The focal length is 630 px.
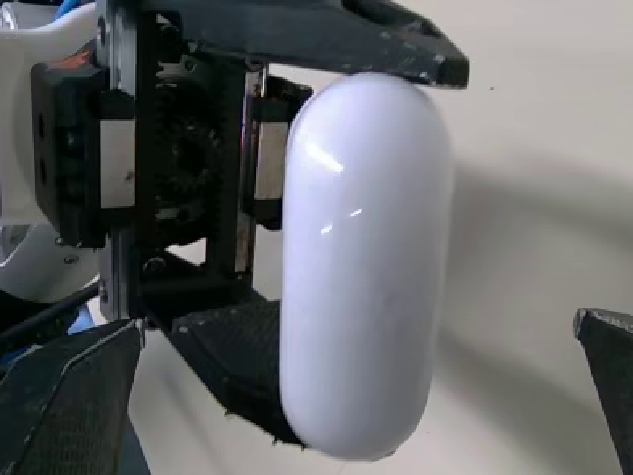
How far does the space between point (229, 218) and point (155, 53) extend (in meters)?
0.040

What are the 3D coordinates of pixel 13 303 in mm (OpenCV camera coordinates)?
(-131, 29, 267)

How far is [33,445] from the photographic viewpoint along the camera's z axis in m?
0.063

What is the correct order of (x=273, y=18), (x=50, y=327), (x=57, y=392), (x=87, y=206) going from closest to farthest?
(x=57, y=392) < (x=273, y=18) < (x=87, y=206) < (x=50, y=327)

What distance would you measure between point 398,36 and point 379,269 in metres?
0.031

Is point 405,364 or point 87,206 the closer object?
point 405,364

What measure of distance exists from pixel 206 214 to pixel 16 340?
165 millimetres

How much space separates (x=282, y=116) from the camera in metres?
0.146

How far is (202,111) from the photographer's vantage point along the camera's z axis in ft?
0.473

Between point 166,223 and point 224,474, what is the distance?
0.162 metres

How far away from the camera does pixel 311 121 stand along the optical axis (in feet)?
0.257

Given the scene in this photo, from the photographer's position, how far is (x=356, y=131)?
0.074 metres

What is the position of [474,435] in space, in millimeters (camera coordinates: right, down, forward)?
(50, 63, 198)

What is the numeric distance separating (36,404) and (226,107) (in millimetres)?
90

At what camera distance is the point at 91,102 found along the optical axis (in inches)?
5.12

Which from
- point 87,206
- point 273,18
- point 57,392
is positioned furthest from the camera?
point 87,206

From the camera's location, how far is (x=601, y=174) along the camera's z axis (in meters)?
0.209

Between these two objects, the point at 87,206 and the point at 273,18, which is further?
the point at 87,206

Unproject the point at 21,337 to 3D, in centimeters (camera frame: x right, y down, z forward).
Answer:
(-12.9, 4.4, 26.9)

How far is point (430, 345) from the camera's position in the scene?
0.083 meters

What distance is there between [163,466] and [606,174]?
9.14 inches

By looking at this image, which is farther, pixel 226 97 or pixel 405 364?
pixel 226 97

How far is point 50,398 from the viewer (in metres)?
0.068
